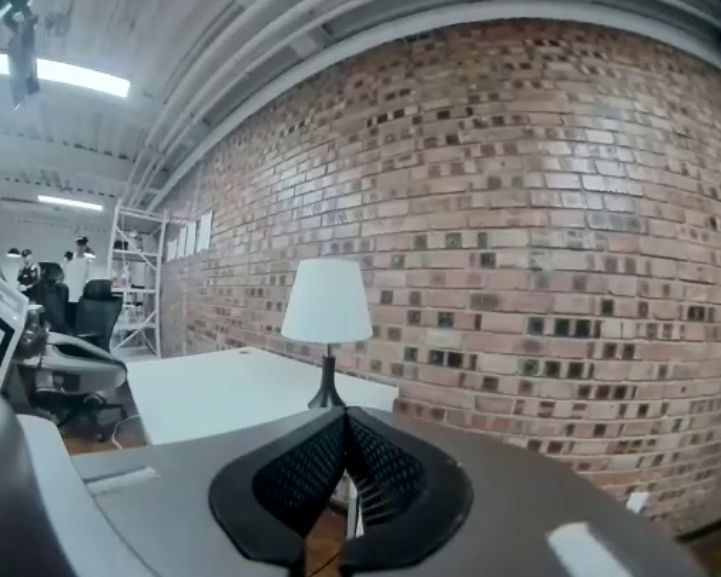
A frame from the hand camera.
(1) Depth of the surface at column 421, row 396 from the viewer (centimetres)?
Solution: 64.1 cm
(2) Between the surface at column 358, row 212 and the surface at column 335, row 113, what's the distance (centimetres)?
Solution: 58.3 cm
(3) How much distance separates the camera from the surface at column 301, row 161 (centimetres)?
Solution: 95.7 cm
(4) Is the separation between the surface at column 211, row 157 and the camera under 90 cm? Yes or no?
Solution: no
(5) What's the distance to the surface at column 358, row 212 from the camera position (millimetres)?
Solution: 793 mm
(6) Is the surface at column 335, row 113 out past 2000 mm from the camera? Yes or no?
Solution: no
